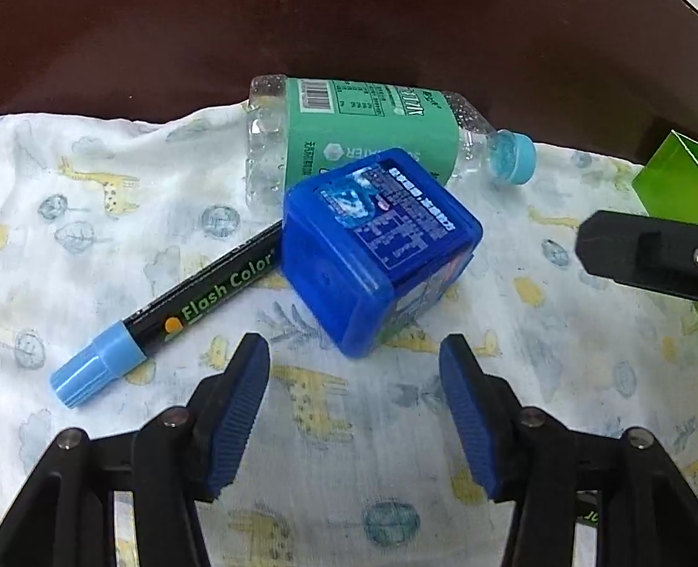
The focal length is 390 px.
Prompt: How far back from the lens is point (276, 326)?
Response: In camera coordinates, point (276, 326) has a depth of 0.150 m.

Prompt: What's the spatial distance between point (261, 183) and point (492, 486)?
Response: The distance of point (261, 183) from point (492, 486) is about 0.143 m.

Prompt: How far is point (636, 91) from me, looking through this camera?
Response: Point (636, 91) appears at a camera distance of 0.187 m.

